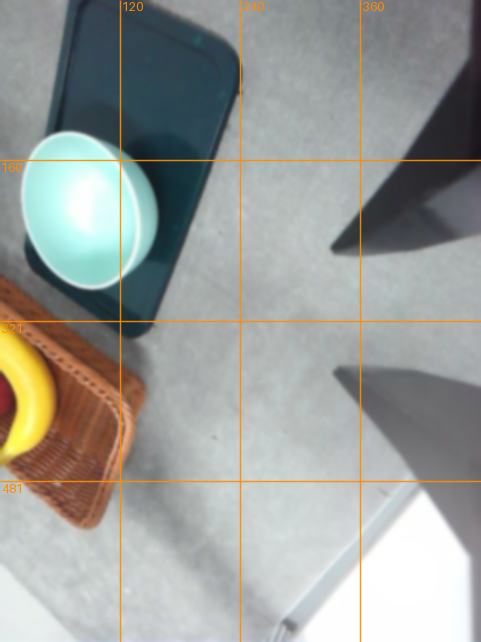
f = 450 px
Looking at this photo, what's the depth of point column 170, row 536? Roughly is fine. 51cm
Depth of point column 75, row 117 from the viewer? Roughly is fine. 40cm
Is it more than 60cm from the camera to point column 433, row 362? no
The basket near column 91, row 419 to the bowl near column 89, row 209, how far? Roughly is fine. 23cm
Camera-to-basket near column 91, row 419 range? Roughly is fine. 50cm
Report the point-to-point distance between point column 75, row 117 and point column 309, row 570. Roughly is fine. 47cm
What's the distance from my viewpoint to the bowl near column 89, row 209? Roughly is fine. 40cm
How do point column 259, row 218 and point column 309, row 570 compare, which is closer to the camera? point column 259, row 218
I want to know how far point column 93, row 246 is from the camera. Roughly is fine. 40cm
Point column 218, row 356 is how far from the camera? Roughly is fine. 41cm
